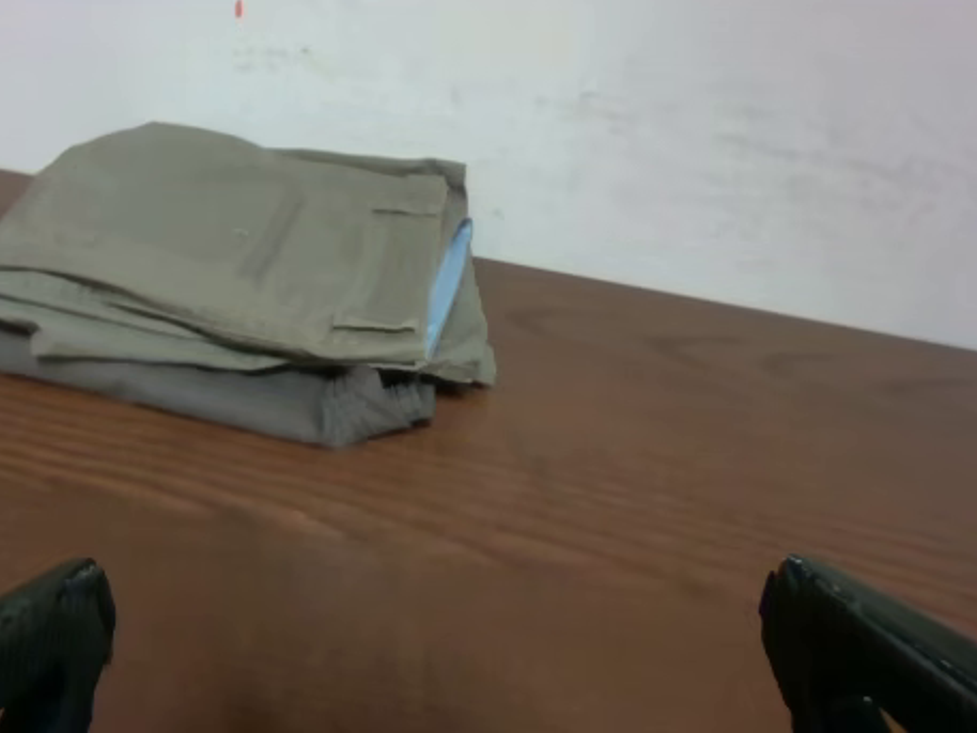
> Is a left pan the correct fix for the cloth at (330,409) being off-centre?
yes
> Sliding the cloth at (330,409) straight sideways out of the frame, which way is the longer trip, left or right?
right
